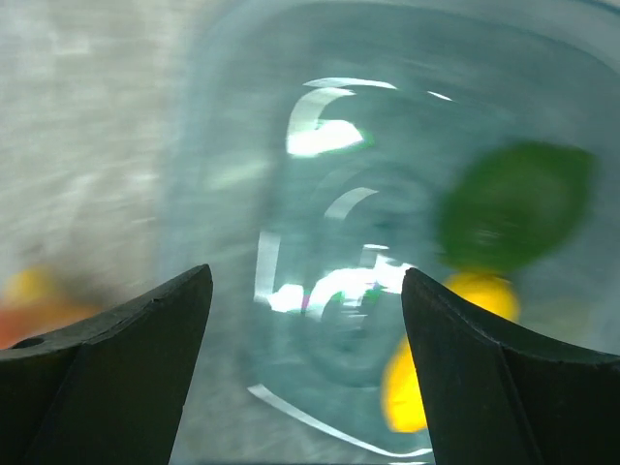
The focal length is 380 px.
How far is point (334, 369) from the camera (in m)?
0.312
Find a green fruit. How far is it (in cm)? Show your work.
Pixel: (517, 203)
Edges: (507, 272), (521, 143)
Apparent size = √((521 - 507)² + (272 - 143)²) = 130 px
Actual size ≈ 6.9 cm
Distance = focal length · actual size / apparent size = 380 · 6.9 / 130 = 20.2 cm
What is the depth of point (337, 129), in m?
0.268
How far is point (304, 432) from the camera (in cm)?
33.7
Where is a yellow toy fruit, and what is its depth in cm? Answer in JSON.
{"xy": [487, 291], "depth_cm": 22.2}
